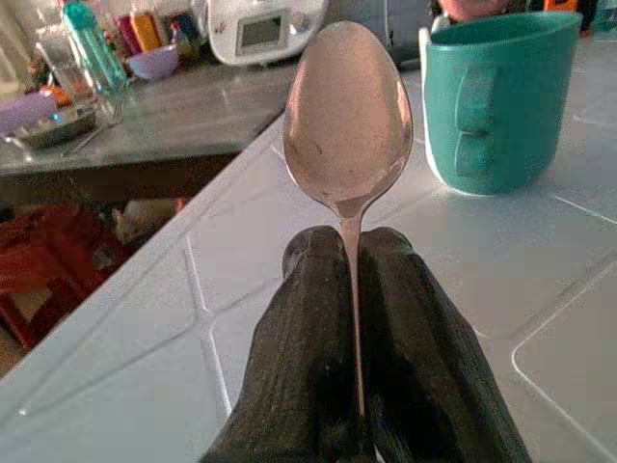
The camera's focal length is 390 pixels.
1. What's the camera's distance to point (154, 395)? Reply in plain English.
Point (154, 395) sits about 17.1 cm away.
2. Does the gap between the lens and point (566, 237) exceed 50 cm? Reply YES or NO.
NO
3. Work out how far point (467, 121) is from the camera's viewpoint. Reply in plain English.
Estimated at 21.1 cm.
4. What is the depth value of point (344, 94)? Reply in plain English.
Approximately 12.0 cm.
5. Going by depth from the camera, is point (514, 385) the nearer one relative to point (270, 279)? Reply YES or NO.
YES
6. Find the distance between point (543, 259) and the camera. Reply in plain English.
Somewhere near 19.8 cm.
